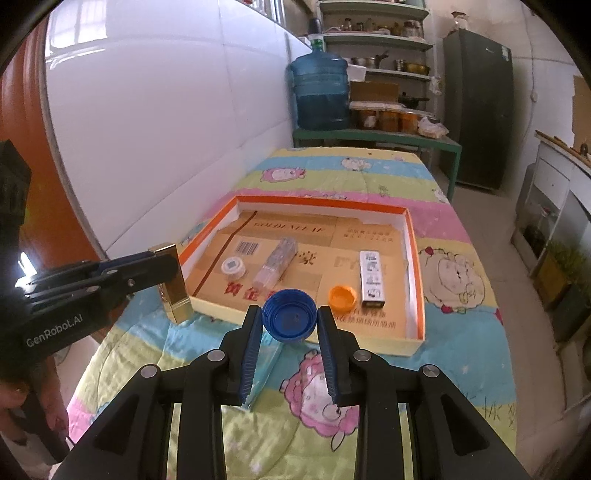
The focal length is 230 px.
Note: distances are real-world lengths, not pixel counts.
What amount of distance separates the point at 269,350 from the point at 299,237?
178 mm

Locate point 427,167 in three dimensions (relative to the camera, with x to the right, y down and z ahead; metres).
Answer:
(1.326, -0.832, 1.815)

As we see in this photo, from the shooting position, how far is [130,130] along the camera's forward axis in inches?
9.41

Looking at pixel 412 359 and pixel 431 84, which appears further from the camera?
pixel 431 84

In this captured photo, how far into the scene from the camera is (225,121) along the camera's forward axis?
46.9 centimetres

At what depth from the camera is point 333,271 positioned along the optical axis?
0.892 ft

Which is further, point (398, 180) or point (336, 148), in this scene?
point (336, 148)

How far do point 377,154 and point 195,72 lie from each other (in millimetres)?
562

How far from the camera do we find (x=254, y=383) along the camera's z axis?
0.567ft

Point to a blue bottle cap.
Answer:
(290, 316)

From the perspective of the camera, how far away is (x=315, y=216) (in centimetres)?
37.5

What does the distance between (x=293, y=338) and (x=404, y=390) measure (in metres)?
0.066

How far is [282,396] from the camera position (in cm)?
17.0

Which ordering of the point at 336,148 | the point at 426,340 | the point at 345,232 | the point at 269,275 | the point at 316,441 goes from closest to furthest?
the point at 316,441, the point at 426,340, the point at 269,275, the point at 345,232, the point at 336,148

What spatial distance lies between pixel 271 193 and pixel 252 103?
1.130 ft

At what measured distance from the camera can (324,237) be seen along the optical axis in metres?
0.324

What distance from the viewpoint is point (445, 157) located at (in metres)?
1.698

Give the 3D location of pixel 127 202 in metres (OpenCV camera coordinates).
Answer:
(-0.241, -0.073, 0.268)
